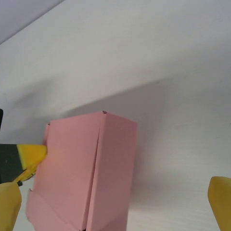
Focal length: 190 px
- the box at column 80, row 173 distance from lens: 6.4 inches
- excess range of the surface at column 45, row 88 relative to the surface at column 199, row 96: 6.4 inches
- far object the surface at column 116, row 47 vs the surface at column 77, row 189: The surface at column 116, row 47
